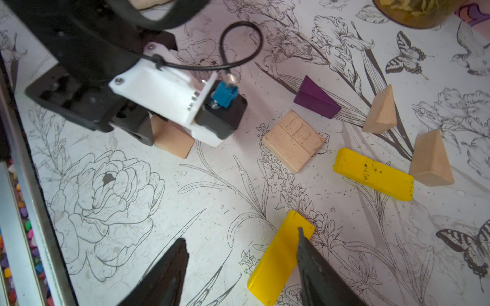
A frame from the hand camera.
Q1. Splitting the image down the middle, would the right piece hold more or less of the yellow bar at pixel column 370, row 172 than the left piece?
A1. more

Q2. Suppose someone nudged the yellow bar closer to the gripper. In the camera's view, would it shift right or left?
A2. left

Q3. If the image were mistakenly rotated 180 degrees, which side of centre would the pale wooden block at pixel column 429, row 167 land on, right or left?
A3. left

